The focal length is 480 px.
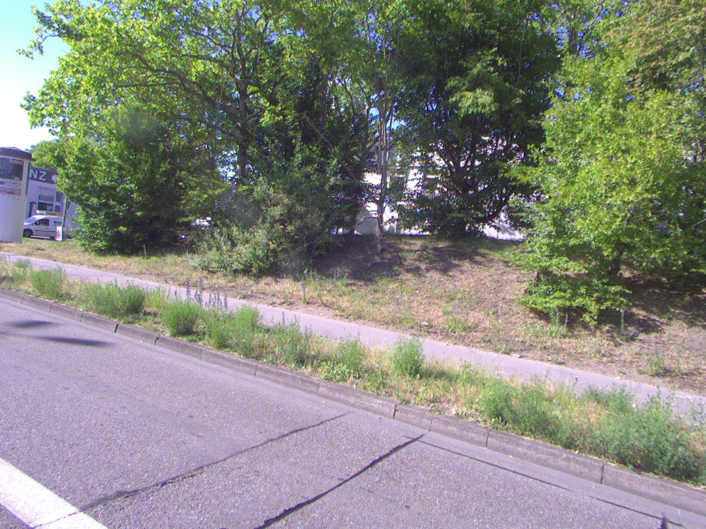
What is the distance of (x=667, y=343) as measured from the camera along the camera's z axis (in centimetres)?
890

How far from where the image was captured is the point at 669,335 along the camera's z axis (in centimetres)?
916

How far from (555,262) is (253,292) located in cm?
706

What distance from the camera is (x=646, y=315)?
9831 millimetres

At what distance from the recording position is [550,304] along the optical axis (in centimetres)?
992

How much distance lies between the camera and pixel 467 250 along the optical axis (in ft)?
46.8

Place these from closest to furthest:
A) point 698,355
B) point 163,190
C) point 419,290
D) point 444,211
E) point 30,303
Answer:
point 698,355 < point 30,303 < point 419,290 < point 444,211 < point 163,190

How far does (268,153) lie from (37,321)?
10691mm

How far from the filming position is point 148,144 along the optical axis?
58.6ft

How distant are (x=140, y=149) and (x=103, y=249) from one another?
3643 mm

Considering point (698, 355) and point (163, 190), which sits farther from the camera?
point (163, 190)

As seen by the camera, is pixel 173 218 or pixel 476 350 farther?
pixel 173 218

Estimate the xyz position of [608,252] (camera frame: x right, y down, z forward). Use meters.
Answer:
(4.81, -0.23, 9.18)

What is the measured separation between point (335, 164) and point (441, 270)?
4983 millimetres

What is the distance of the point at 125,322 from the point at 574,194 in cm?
845

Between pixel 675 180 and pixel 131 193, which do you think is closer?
pixel 675 180

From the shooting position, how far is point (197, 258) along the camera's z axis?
15.2 meters

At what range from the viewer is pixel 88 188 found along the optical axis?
17589mm

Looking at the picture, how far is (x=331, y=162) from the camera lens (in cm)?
1812

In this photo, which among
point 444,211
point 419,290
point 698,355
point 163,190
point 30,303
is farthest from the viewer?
point 163,190

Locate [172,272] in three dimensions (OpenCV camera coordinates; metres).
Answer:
(-5.50, 0.25, 14.67)

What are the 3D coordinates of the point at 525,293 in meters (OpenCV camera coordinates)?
(3.87, 0.63, 10.94)

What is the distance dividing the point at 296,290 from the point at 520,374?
21.9 ft
